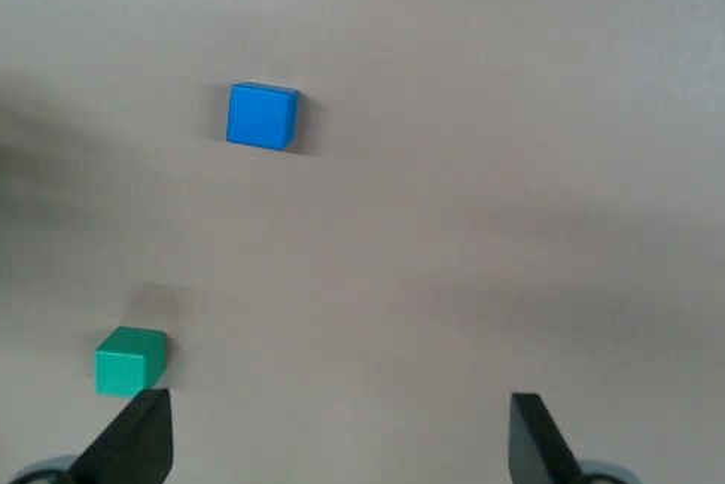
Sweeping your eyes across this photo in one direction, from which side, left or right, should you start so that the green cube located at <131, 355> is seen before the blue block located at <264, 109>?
left
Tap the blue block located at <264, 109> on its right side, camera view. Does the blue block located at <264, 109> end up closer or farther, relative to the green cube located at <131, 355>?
closer
